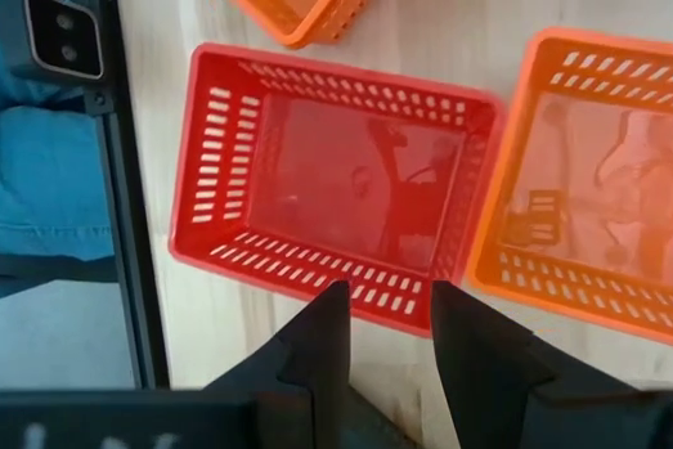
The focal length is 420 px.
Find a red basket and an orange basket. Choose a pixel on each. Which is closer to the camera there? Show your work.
Red basket: at (333, 187), depth ≈ 25.9 cm
Orange basket: at (628, 180), depth ≈ 21.6 cm
Depths: 21.6 < 25.9
Answer: orange basket
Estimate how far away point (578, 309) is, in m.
0.18
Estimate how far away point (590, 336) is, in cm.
23.3
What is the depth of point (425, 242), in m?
0.25
